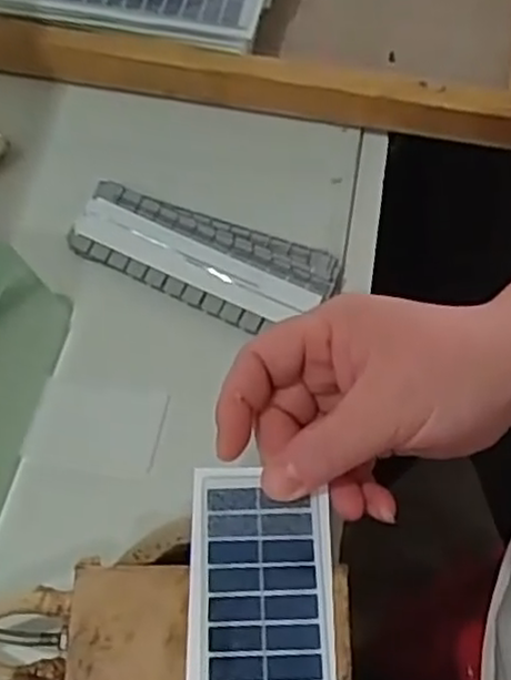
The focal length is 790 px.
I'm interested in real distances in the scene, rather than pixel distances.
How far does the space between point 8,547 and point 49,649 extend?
0.069m

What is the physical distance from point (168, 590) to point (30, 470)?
4.16 inches

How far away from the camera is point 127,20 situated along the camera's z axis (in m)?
0.457

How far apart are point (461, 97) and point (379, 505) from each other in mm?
245

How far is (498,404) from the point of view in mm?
293

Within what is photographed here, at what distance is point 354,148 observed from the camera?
462 mm

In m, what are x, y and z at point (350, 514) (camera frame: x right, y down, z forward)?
(0.037, 0.068, 0.297)

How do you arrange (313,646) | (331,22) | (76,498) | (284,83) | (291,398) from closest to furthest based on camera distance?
(313,646)
(291,398)
(76,498)
(284,83)
(331,22)

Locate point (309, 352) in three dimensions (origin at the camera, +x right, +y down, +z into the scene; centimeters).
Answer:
(2.1, 0.5, 30.4)

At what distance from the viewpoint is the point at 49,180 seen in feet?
1.477

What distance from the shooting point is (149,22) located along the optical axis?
456 mm

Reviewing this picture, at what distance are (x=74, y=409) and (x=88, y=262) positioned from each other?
8.3cm

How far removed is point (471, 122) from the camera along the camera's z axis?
43.4 centimetres

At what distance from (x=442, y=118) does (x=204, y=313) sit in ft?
0.558

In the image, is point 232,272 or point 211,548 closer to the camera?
point 211,548

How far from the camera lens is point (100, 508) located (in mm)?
344

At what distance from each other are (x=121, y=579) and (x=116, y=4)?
32.0 centimetres

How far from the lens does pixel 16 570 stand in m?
0.328

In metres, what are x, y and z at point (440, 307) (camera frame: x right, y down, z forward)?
(0.074, -0.012, 0.313)

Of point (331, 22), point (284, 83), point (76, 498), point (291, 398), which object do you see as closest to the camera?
point (291, 398)

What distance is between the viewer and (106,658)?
0.268 m

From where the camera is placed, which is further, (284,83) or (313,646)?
(284,83)

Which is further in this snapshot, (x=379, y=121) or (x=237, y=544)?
(x=379, y=121)
